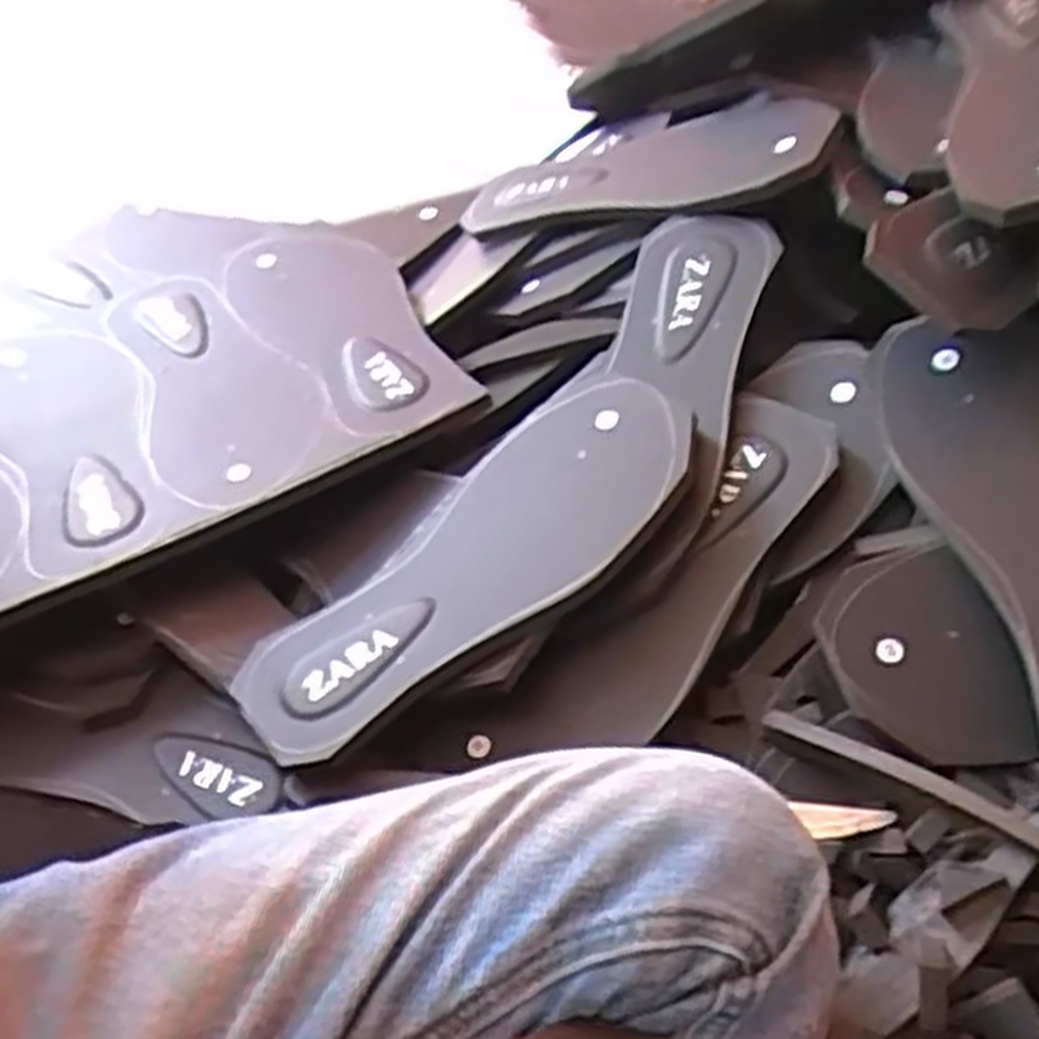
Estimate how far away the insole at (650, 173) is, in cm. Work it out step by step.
Opposite edges: (464, 230), (839, 118)
Physical size ≈ 24.3 cm
Apparent size = √((839 − 464)² + (230 − 118)²) = 391 px
Focal length ≈ 1100 px
Depth = focal length × physical size ÷ apparent size = 1100 × 24.3 ÷ 391 = 68.4 cm
